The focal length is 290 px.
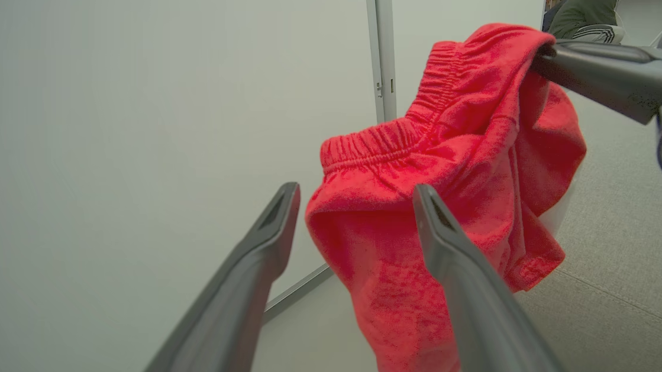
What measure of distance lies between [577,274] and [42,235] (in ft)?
2.38

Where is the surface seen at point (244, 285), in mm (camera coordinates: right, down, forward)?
(-20, 23, 69)

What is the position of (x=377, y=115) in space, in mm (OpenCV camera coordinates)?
(123, -186, 739)

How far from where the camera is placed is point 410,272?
0.14 m

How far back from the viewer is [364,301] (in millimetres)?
160

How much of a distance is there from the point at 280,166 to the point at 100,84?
0.32 metres

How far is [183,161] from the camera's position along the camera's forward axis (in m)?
0.49

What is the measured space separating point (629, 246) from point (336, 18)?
0.62 meters

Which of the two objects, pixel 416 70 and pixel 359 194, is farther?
pixel 416 70

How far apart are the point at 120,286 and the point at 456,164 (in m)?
0.58

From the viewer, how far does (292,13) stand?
52.0 cm

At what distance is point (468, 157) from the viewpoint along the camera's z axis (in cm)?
13.1

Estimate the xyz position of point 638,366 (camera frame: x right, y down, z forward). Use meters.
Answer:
(0.349, 0.207, 0.287)

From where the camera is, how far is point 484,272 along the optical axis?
0.07 meters

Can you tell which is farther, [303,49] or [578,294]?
[303,49]

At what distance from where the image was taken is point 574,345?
337mm

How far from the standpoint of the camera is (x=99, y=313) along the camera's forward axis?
0.48 m

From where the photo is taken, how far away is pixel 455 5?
0.78 m

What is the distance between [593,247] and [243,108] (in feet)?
1.90

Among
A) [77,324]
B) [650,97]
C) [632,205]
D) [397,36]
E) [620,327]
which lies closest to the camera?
[650,97]

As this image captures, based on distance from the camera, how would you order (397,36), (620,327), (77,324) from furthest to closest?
(397,36)
(77,324)
(620,327)

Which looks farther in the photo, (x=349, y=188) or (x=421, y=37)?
(x=421, y=37)
